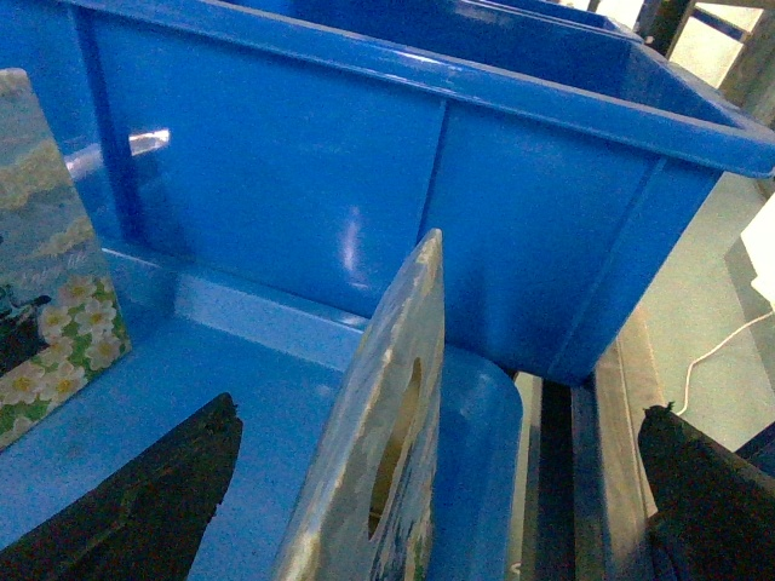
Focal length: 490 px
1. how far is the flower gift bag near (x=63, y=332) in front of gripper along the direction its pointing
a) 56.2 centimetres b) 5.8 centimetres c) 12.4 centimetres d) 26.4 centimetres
c
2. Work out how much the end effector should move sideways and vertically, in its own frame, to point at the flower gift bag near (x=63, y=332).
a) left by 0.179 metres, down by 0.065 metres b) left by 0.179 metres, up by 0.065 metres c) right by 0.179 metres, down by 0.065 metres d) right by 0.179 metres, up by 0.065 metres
a
